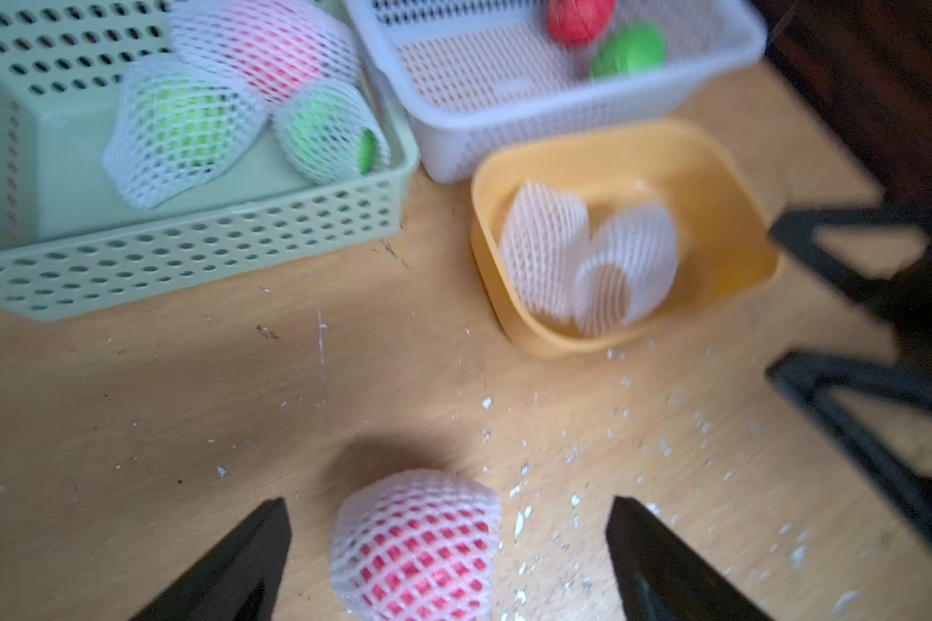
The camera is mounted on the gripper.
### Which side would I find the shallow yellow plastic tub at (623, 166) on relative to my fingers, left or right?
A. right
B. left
A

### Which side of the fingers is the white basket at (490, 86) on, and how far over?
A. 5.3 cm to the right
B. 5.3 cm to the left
A

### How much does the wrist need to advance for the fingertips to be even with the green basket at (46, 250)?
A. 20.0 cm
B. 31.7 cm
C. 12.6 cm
C

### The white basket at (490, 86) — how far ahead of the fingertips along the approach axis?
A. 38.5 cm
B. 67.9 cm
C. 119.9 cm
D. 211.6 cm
A

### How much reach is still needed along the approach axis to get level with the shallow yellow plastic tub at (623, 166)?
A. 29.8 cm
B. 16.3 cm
A

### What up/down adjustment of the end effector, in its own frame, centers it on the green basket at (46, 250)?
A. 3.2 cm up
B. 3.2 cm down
A

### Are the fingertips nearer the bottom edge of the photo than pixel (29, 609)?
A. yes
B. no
B

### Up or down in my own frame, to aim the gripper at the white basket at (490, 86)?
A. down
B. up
B

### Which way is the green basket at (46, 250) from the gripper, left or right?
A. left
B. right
A

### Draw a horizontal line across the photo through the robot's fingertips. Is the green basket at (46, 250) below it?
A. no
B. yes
A

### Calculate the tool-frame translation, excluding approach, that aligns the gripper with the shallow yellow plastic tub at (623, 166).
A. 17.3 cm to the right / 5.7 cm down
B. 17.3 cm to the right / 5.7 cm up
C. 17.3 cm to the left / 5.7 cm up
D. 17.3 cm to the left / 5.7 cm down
B

